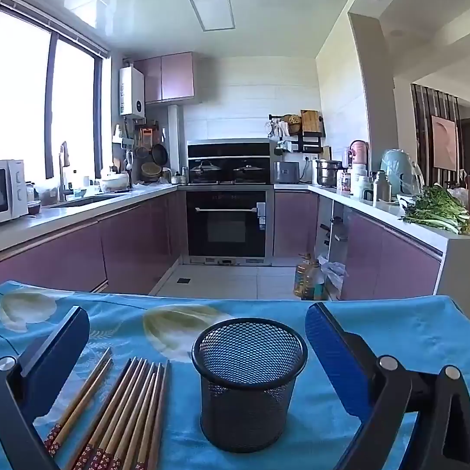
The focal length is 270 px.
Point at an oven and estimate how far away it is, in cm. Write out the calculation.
Location: (228, 218)
Opposite edges: (187, 224), (272, 225)
Apparent size = √((272 − 187)² + (225 − 224)²) = 85 px
Real size ≈ 82.4 cm
Distance = focal length × real size / apparent size = 270 × 82.4 / 85 = 261.7 cm
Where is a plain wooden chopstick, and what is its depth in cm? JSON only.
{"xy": [156, 428], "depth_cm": 20.3}
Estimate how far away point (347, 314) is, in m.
0.352
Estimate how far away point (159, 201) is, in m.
2.192
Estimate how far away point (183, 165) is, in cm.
300.1
